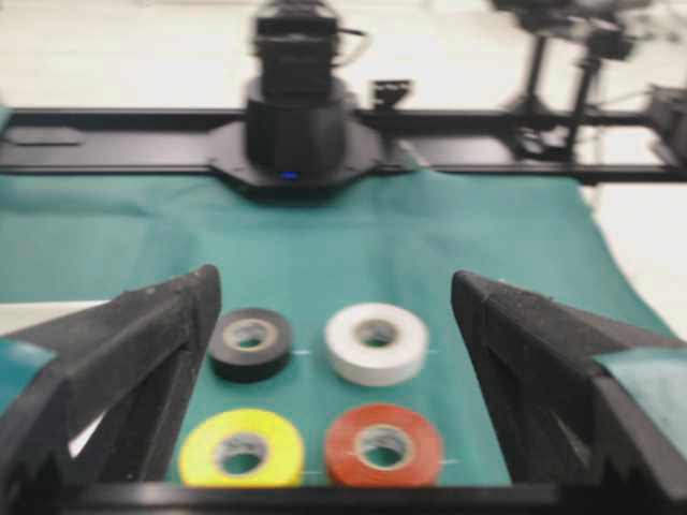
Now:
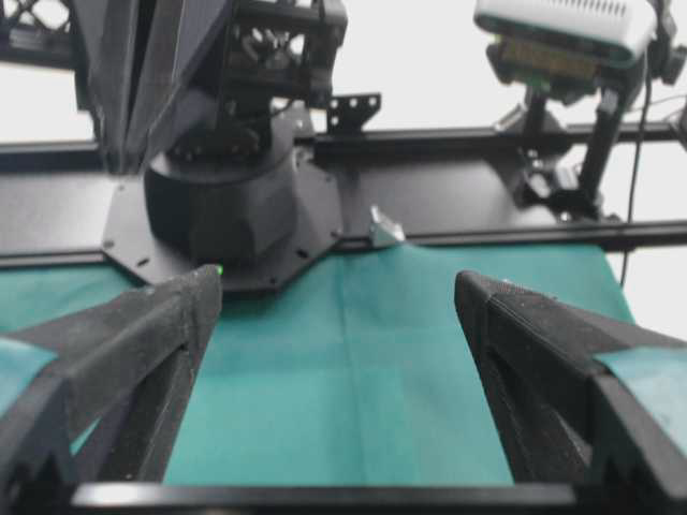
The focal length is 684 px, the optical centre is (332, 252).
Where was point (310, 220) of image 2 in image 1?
[357, 152]
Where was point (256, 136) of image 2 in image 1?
[321, 83]
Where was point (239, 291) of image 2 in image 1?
[306, 186]
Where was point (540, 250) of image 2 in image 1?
[529, 179]
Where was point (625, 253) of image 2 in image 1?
[595, 188]
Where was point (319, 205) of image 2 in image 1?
[364, 144]
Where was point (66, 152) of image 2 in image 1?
[173, 113]
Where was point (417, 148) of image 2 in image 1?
[438, 121]
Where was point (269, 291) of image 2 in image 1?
[327, 190]
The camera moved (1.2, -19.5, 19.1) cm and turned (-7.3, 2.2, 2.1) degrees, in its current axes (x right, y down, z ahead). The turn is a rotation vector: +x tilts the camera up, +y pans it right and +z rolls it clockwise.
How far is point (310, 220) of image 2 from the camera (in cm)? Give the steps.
Same point in image 1: (357, 152)
Lens distortion: small
Corrected for the turn = (357, 152) rotated by (7.3, -2.2, -2.1) degrees = (326, 60)
Disparity in y = 60 - 220 = -160 px
Pixels from centre = 60 - 252 = -192 px
Depth = (focal length * move down - pixels from centre * move ahead) / disparity = (684 * (-19.5) - (-192) * 19.1) / (-160) = (-13338 - (-3667.2)) / (-160) = -9670.8 / (-160) = 60.4 cm
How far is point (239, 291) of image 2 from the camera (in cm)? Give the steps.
Same point in image 1: (306, 186)
Lens distortion: small
Corrected for the turn = (306, 186) rotated by (7.3, -2.2, -2.1) degrees = (275, 98)
Disparity in y = 98 - 291 = -193 px
Pixels from centre = 98 - 252 = -154 px
Depth = (focal length * move down - pixels from centre * move ahead) / disparity = (684 * (-19.5) - (-154) * 19.1) / (-193) = (-13338 - (-2941.4)) / (-193) = -10396.6 / (-193) = 53.9 cm
